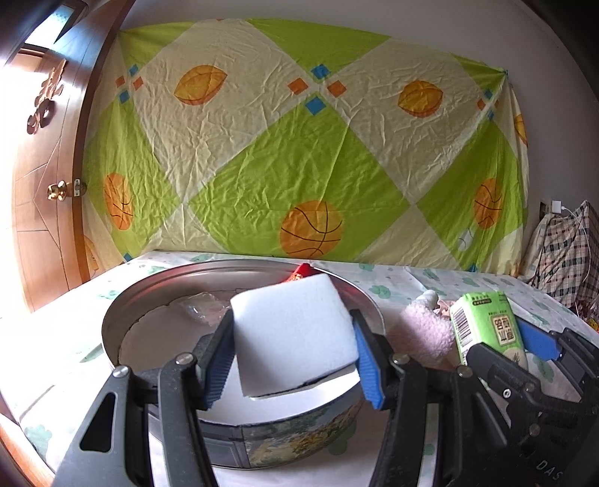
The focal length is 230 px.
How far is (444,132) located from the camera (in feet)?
1.422

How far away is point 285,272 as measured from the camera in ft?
1.059

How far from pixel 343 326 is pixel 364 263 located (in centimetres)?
49.1

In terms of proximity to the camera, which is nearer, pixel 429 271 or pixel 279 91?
pixel 279 91

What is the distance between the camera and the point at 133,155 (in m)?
0.464

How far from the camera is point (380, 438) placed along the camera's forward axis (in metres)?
0.125

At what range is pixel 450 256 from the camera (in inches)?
21.37

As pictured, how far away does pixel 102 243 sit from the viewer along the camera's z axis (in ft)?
1.886

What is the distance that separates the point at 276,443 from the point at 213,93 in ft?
2.041

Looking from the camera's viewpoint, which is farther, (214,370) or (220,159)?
(220,159)

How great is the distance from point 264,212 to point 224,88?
0.331 meters

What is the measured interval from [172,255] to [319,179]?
415mm

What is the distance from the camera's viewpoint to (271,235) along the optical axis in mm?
531

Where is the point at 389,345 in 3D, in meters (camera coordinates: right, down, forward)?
(0.041, 0.038, 0.085)

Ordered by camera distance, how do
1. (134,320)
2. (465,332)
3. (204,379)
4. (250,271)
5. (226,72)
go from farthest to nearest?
(226,72) > (250,271) > (134,320) > (465,332) > (204,379)

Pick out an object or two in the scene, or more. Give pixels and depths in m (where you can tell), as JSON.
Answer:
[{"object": "white sponge", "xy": [294, 333], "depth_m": 0.100}, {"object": "round tin", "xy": [240, 431], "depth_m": 0.081}, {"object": "small clear plastic bag", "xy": [195, 311]}]

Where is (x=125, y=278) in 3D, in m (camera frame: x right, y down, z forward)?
(-0.344, 0.045, 0.376)

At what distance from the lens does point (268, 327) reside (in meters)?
0.102
